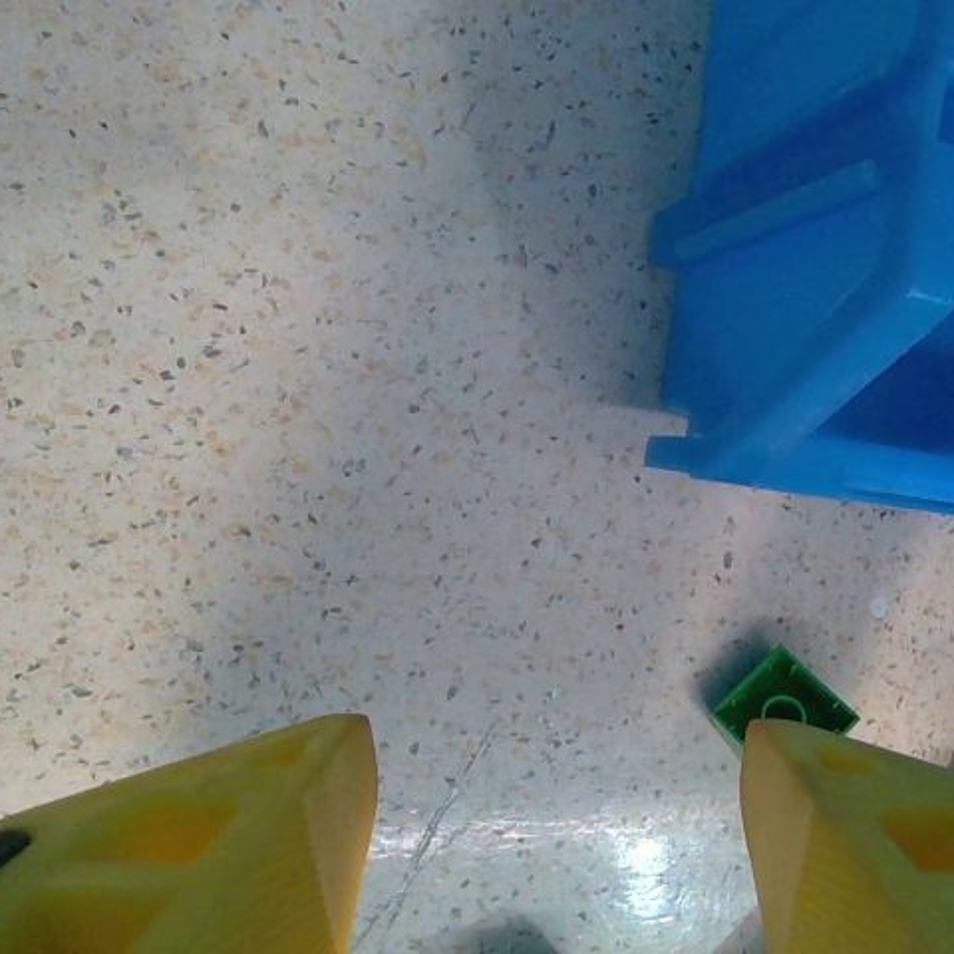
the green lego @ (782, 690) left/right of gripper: right
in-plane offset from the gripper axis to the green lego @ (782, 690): right 7.1 cm / down 9.8 cm
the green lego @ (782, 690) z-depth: 24.4 cm
